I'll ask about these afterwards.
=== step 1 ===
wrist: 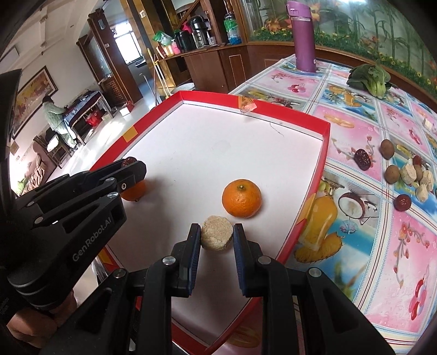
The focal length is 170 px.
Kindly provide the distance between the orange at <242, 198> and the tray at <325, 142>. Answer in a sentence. They're about 12.0 cm apart.
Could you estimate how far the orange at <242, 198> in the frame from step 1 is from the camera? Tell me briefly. About 12.6 cm.
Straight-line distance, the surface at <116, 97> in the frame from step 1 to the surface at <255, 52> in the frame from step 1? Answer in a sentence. That's roughly 341.5 cm.
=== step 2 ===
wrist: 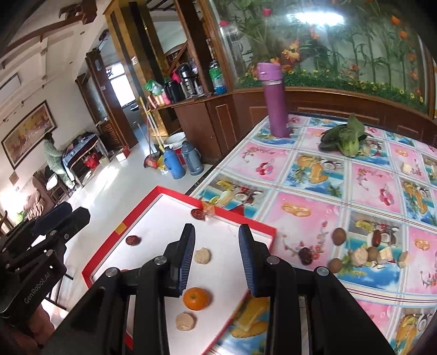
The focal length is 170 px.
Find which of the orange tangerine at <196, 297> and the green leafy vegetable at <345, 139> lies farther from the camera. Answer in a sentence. The green leafy vegetable is further away.
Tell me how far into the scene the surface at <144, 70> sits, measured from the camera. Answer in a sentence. That's 148.3 cm.
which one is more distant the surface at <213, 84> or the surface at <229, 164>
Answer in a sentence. My answer is the surface at <213, 84>.
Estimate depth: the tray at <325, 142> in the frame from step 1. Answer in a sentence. That's 15.5 cm.
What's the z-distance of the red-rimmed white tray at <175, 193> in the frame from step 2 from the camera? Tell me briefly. 33.1 cm from the camera.
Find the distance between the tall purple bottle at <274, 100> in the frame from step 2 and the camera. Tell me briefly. 39.6 cm or so.
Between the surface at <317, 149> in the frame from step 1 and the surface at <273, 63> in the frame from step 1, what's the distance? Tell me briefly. About 128.6 cm, straight-line.
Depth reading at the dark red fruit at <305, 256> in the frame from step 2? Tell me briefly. 20.0 cm or so.
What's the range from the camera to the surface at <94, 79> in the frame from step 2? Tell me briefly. Depth: 222.8 cm.
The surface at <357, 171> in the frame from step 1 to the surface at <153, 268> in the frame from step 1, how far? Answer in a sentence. The distance is about 21.8 cm.
